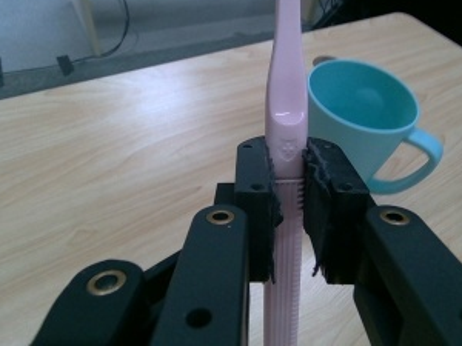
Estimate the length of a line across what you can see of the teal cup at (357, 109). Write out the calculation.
Actual size ≈ 12.2 cm
Edge pixels: (313, 70), (429, 174)
Size in the image = √((429 - 313)² + (174 - 70)²) = 156 px
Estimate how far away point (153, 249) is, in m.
0.256
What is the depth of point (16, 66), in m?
1.357
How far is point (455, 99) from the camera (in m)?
0.449
